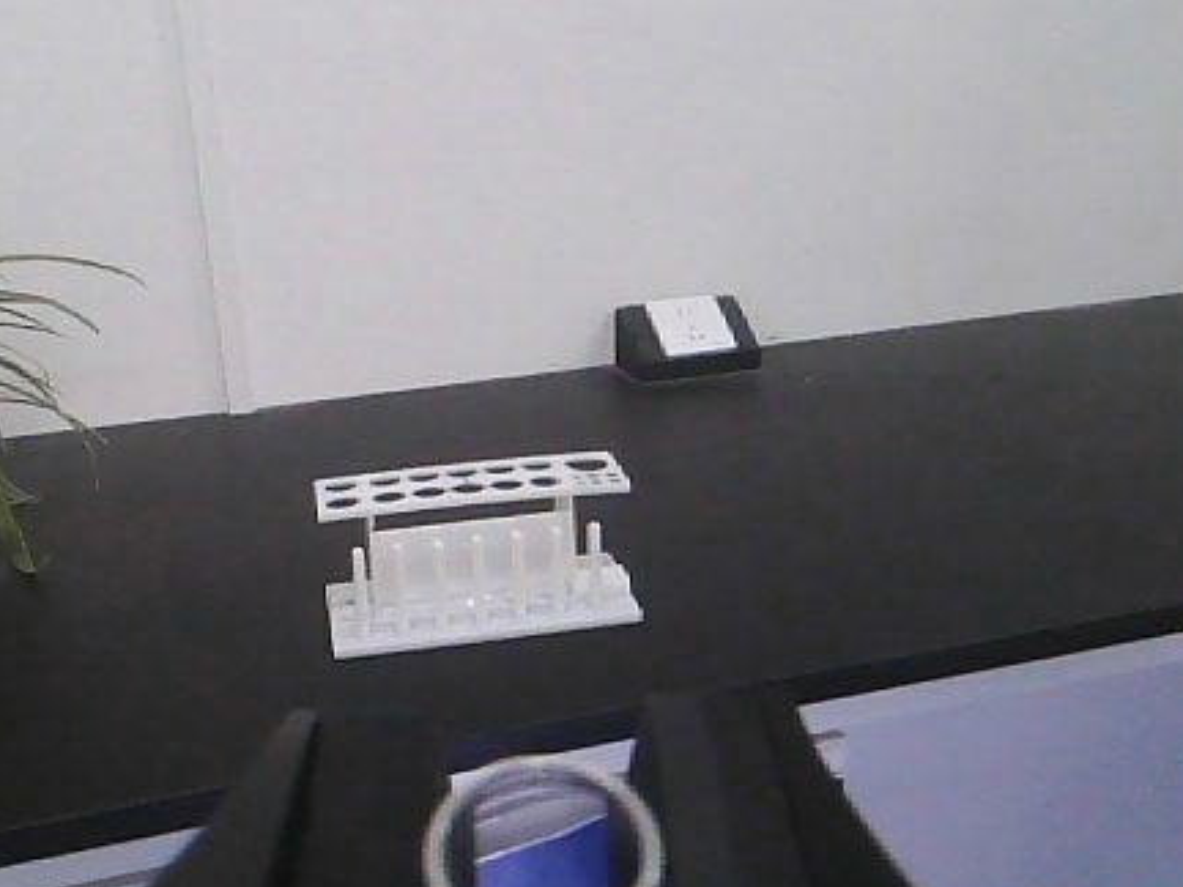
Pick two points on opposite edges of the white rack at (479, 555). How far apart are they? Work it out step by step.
Actual size ≈ 12.8 cm
Opposite edges: (468, 463), (489, 639)
Size in pixels = √((489 − 468)² + (639 − 463)²) = 177 px
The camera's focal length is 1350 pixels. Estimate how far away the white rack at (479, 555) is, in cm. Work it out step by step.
Depth = focal length × actual size ÷ size in pixels = 1350 × 12.8 ÷ 177 = 97.6 cm
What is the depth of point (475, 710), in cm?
84.3
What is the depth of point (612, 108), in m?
1.455
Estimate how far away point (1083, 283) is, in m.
1.699
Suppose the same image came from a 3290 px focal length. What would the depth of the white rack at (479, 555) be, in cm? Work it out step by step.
Depth = focal length × actual size ÷ size in pixels = 3290 × 12.8 ÷ 177 = 237.9 cm
